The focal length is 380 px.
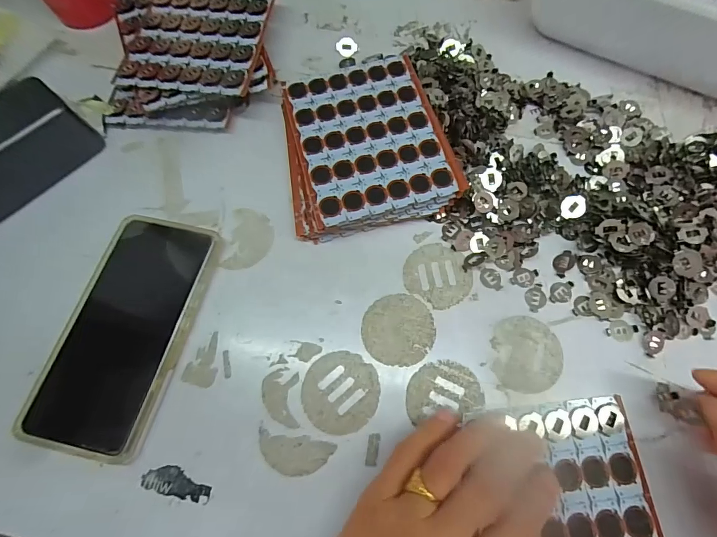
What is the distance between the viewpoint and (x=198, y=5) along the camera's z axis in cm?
36.8

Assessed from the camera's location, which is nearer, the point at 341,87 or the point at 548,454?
the point at 548,454

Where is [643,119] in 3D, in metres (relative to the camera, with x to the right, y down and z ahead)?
(0.269, -0.140, 0.327)

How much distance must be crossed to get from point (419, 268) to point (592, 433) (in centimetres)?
16.4

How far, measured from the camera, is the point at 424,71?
1.130ft

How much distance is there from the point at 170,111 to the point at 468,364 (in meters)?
0.340

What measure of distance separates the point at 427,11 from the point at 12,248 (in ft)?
1.521

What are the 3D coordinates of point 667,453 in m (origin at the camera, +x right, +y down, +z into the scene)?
(0.208, 0.125, 0.239)

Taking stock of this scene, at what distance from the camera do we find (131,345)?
1.124ft

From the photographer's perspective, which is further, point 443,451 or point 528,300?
point 528,300

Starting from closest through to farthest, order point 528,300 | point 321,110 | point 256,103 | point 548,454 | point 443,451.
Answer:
point 443,451 < point 548,454 < point 528,300 < point 321,110 < point 256,103

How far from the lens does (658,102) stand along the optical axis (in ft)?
1.098

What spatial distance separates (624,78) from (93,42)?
1.813ft

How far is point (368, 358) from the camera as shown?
0.905ft

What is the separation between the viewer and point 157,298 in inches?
13.92

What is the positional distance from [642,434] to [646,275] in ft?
0.386

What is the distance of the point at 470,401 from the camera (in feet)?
0.854

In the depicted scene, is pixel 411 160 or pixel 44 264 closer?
pixel 411 160

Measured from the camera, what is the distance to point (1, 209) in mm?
336

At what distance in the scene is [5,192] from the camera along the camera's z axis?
0.329 metres

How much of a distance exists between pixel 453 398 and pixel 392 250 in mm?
121

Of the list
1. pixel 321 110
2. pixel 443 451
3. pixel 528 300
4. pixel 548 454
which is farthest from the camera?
pixel 321 110

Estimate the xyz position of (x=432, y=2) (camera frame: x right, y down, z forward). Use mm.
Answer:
(84, -295, 402)
